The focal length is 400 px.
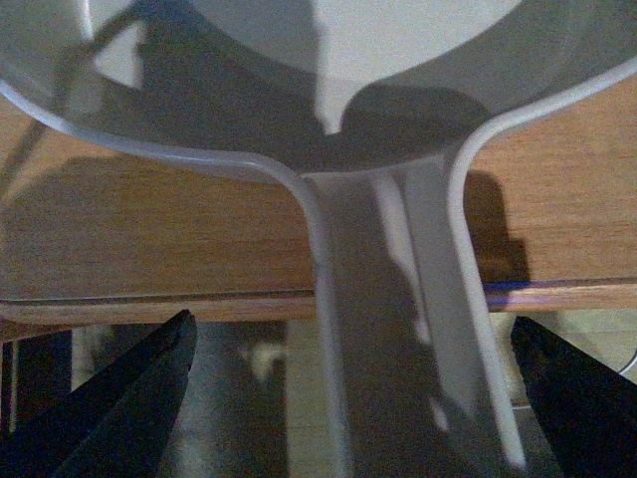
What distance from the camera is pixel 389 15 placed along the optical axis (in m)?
0.15

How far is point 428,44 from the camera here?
148 mm

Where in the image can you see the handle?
(398, 340)

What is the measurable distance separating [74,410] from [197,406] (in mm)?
671

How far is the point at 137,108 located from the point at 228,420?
0.63 meters

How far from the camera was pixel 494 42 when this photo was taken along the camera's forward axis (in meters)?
0.15

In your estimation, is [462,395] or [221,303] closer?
[462,395]

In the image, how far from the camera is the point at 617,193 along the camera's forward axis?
138mm

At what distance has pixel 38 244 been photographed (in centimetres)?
15.2

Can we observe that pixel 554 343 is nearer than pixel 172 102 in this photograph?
Yes

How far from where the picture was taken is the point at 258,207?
14.7 centimetres

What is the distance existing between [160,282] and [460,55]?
0.14 meters

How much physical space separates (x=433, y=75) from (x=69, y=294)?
160mm

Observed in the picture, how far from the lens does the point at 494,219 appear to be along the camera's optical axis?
141mm

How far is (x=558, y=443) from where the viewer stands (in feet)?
0.28

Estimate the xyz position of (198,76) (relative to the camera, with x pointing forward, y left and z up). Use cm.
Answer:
(15.2, 4.6, 6.4)

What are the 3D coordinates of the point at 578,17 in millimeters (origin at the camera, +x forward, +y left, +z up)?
(142, -94, 82)
